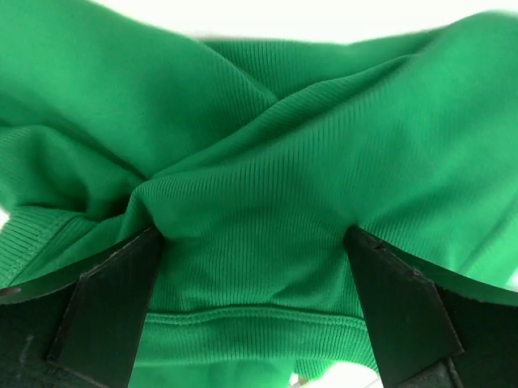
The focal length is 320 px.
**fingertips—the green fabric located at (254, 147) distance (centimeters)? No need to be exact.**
5

